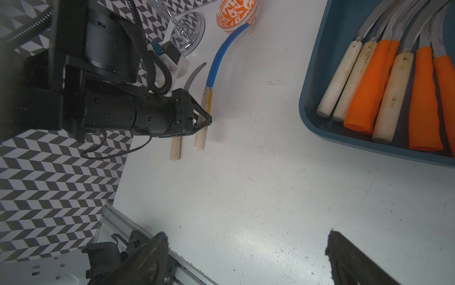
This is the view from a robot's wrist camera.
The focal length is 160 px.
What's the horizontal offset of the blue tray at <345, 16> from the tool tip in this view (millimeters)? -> right 201
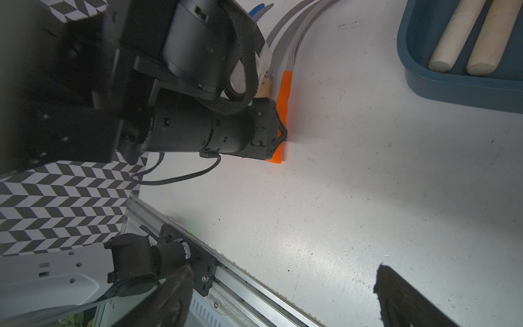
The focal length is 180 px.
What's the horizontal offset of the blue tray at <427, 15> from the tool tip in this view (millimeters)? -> right 193
